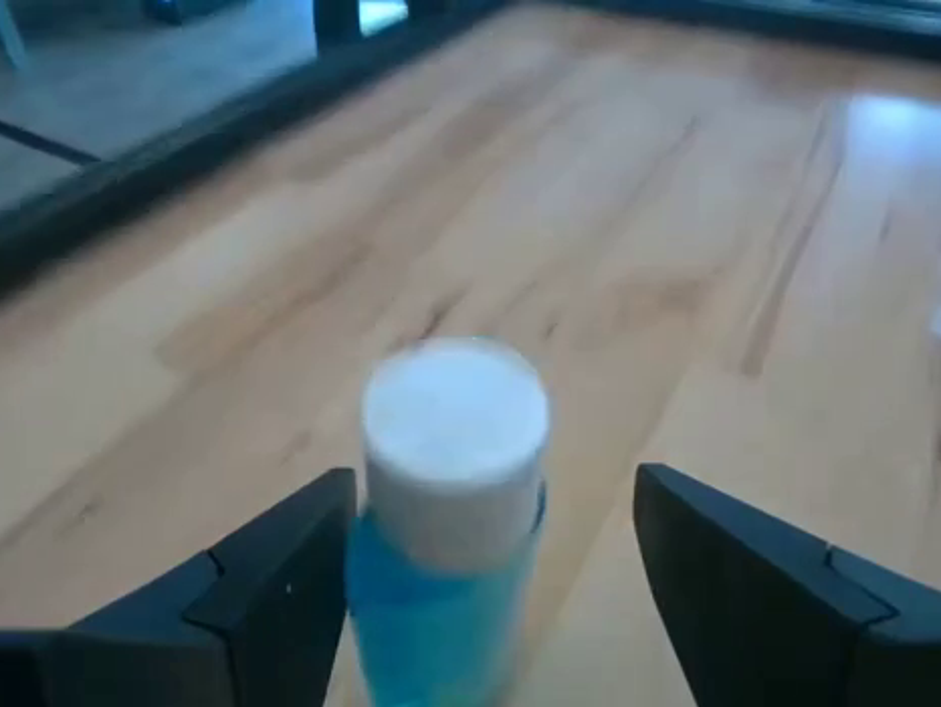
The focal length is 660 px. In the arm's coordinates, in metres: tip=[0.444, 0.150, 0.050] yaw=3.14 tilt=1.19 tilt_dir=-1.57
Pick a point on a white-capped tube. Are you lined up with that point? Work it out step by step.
White-capped tube: at (451, 514)
Going straight down, the gripper lands at: (493, 640)
Error right in the image ≈ -0.009 m
Error up in the image ≈ -0.025 m, ignoring height (the point only appears above the landing spot because of the viewpoint)
Image right, in the arm's axes = (cos(yaw), sin(yaw)) = (cos(3.14), sin(3.14)) = (-1.000, 0.002)
Image up, in the arm's axes = (-sin(yaw), cos(yaw)) = (-0.002, -1.000)
Move = error right × image right + error up × image up = -0.009 × (-1.000, 0.002) + (-0.025) × (-0.002, -1.000) = (0.009, 0.025) m
New position = tip + move = (0.444, 0.150) + (0.009, 0.025) = (0.453, 0.175) m
Distance to move = √(0.009² + 0.025²) = 0.027 m
Lined up (within 0.02 m)? 0.027 ≥ 0.02, so no
